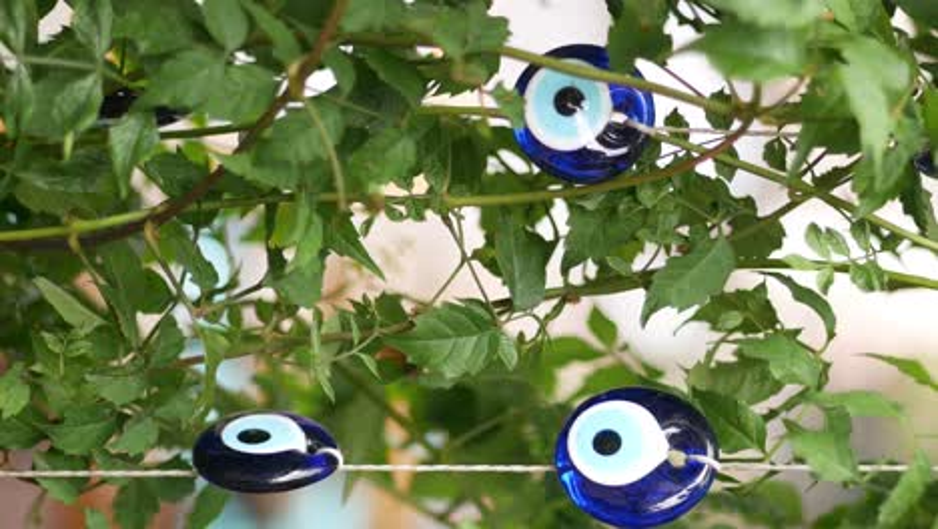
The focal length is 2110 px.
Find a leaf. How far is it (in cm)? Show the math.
Pixel: (455, 341)
Edges: (385, 339), (514, 345)
Apparent span = √((514 - 385)² + (345 - 339)²) = 129 px
True span ≈ 4.3 cm
Distance = focal length · true span / apparent span = 2110 · 4.3 / 129 = 70.3 cm
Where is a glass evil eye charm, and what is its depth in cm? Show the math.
Pixel: (265, 453)
Edges: (193, 453), (337, 451)
Apparent span = √((337 - 193)² + (453 - 451)²) = 144 px
True span ≈ 4.9 cm
Distance = focal length · true span / apparent span = 2110 · 4.9 / 144 = 71.8 cm
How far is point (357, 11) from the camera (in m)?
0.600
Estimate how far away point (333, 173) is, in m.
0.633
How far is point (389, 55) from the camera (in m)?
0.633
